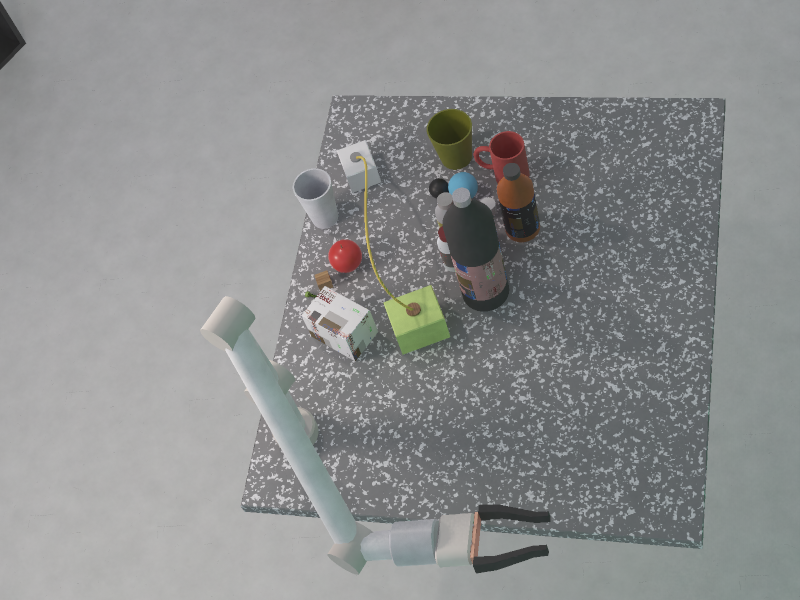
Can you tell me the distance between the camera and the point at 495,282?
2.489 meters

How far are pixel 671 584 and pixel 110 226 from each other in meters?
1.840

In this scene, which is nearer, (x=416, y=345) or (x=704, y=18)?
(x=416, y=345)

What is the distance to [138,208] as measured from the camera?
12.944ft

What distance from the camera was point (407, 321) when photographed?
8.188ft

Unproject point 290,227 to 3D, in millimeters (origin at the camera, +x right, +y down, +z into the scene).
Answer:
(-299, -198, 3814)

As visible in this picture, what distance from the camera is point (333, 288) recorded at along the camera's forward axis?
2645 millimetres

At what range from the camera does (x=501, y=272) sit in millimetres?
2489

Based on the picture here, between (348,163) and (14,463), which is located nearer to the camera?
(348,163)

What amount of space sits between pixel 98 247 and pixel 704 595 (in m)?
1.895

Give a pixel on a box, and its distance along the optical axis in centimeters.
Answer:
[340, 323], 250.7 centimeters

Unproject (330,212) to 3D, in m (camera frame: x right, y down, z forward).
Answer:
(-0.133, -0.168, 2.679)

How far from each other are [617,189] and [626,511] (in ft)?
2.129

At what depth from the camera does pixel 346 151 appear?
2.736 metres

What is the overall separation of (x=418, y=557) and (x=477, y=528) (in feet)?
0.340

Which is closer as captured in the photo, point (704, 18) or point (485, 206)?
point (485, 206)

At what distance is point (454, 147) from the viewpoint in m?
2.654

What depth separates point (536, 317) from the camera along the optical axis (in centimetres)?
253.2
